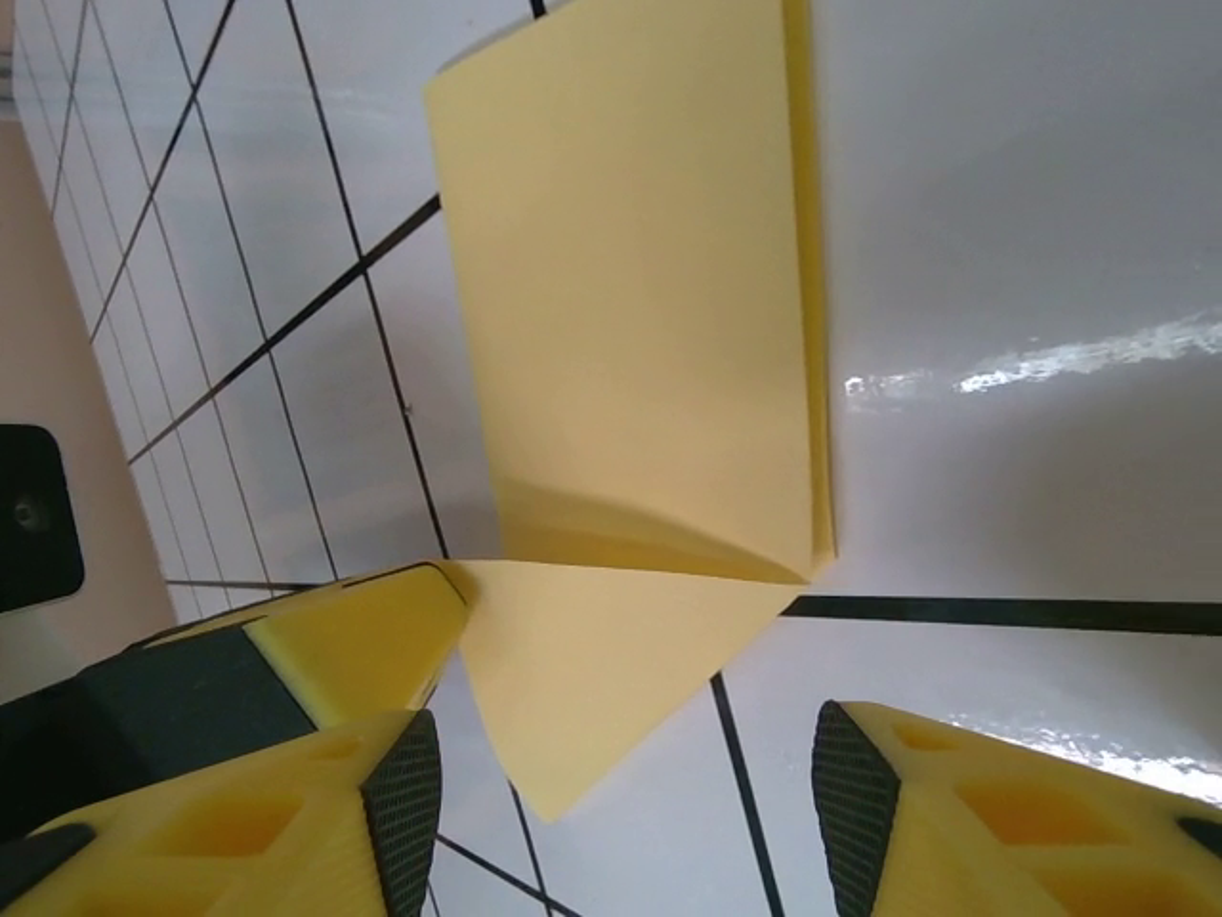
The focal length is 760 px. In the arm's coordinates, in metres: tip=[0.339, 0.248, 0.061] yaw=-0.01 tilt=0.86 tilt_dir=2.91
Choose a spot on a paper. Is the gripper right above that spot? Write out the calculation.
Paper: pixel (613, 144)
Where the gripper would land: (846, 615)
Error right in the image ≈ -0.051 m
Error up in the image ≈ 0.076 m
Image right, in the arm's axes = (cos(yaw), sin(yaw)) = (cos(-0.01), sin(-0.01)) = (1.000, -0.010)
Image up, in the arm's axes = (-sin(yaw), cos(yaw)) = (0.010, 1.000)
Move = error right × image right + error up × image up = -0.051 × (1.000, -0.010) + 0.076 × (0.010, 1.000) = (-0.050, 0.077) m
New position = tip + move = (0.339, 0.248) + (-0.050, 0.077) = (0.289, 0.325) m
Distance to move = √((-0.050)² + 0.077²) = 0.092 m
Lined up (within 0.02 m)? 0.092 ≥ 0.02, so no
